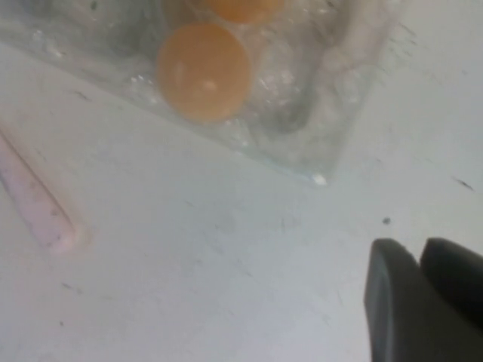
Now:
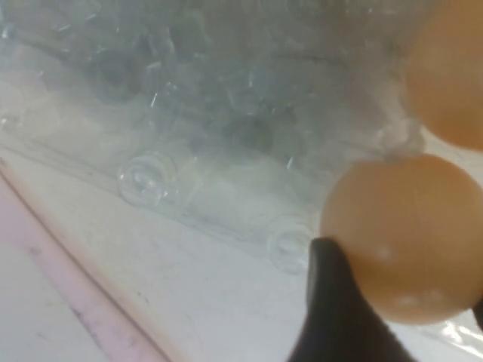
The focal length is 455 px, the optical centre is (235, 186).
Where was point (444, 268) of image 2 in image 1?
[195, 66]
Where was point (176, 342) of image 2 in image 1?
[68, 196]
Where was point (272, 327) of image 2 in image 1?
[137, 183]
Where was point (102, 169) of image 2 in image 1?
[20, 57]
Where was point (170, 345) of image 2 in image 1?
[64, 198]
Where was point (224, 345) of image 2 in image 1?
[103, 198]
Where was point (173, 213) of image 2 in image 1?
[68, 92]
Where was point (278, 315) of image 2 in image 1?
[141, 173]
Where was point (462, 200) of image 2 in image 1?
[211, 37]
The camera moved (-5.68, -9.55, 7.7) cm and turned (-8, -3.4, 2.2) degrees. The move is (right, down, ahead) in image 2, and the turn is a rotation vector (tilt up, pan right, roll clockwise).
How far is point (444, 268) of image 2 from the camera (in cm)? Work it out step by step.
Same point in image 1: (195, 66)
Lens distortion: small
With the camera's turn undone = (195, 66) rotated by (8, 3.4, -2.2) degrees = (215, -3)
Parallax in y = -3 - 268 = -271 px
Pixels from centre = -3 - 186 = -189 px
Depth = (focal length * move down - pixels from centre * move ahead) / parallax = (455 * (-9.55) - (-189) * 7.7) / (-271) = (-4345.25 - (-1455.3)) / (-271) = -2889.95 / (-271) = 10.7 cm
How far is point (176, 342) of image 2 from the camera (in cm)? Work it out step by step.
Same point in image 1: (68, 196)
Lens distortion: small
With the camera's turn undone = (68, 196) rotated by (8, 3.4, -2.2) degrees = (96, 138)
Parallax in y = 138 - 342 = -204 px
Pixels from centre = 138 - 186 = -48 px
Depth = (focal length * move down - pixels from centre * move ahead) / parallax = (455 * (-9.55) - (-48) * 7.7) / (-204) = (-4345.25 - (-369.6)) / (-204) = -3975.65 / (-204) = 19.5 cm
